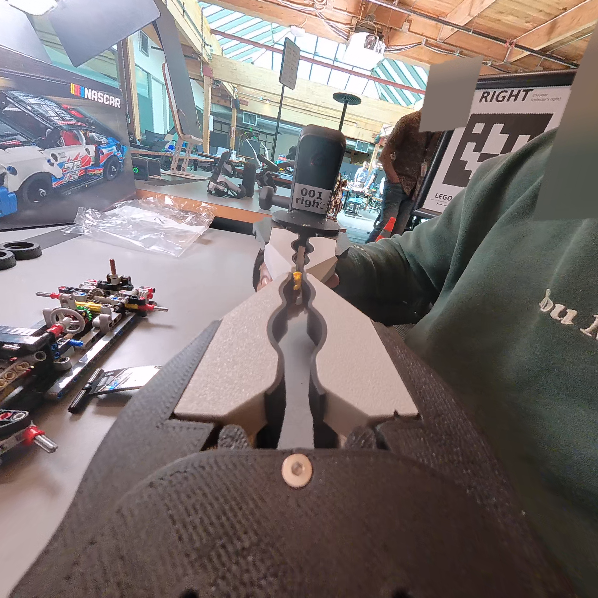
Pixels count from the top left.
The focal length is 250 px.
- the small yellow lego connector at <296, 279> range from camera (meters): 0.13
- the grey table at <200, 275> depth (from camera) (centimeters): 43
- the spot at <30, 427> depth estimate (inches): 6
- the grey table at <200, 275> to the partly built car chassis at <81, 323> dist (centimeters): 23
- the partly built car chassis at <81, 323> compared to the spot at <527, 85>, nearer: partly built car chassis at <81, 323>
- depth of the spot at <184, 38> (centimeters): 468
